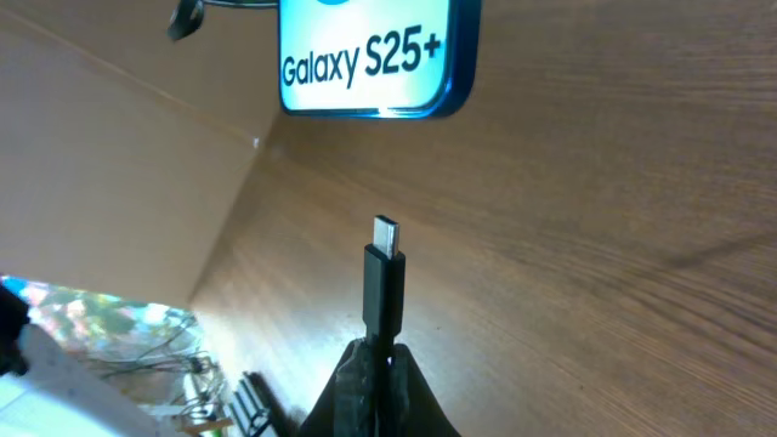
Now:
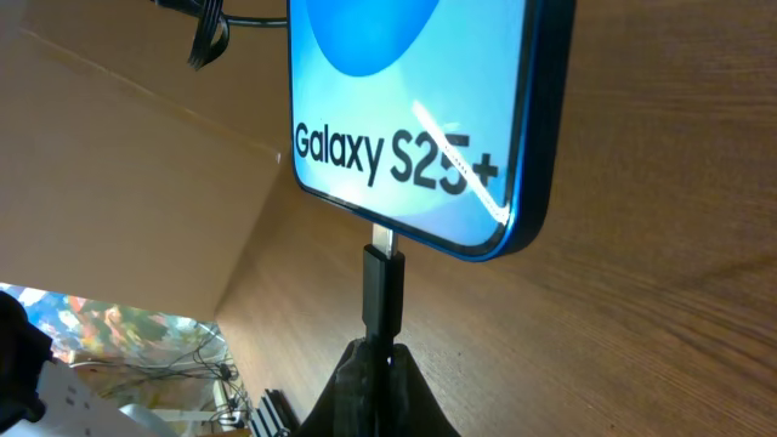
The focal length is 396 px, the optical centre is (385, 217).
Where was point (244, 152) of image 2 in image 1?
[220, 136]
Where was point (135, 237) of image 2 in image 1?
[105, 221]
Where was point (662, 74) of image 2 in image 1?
[630, 61]
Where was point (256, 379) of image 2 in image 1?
[234, 362]
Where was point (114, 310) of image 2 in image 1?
[78, 302]
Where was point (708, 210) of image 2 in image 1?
[669, 186]
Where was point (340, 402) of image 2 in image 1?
on the gripper
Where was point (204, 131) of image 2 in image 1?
[179, 113]
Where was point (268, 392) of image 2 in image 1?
[247, 375]
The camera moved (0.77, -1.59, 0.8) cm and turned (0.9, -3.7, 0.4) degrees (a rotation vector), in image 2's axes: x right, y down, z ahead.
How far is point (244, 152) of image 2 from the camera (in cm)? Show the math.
In image 1: (220, 136)
Lens distortion: small
With the camera's turn undone = (220, 136) rotated by (-0.9, 3.7, -0.4) degrees = (249, 145)
Shift in y = 145 - 152 = -7 px, too small to triangulate
Depth by eye ≈ 81.0 cm
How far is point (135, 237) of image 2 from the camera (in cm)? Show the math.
In image 1: (105, 221)
Lens distortion: small
With the camera's turn undone = (105, 221) rotated by (-0.9, 3.7, -0.4) degrees = (142, 229)
Shift in y = 229 - 237 = -8 px, too small to triangulate
Depth by eye ≈ 76.5 cm
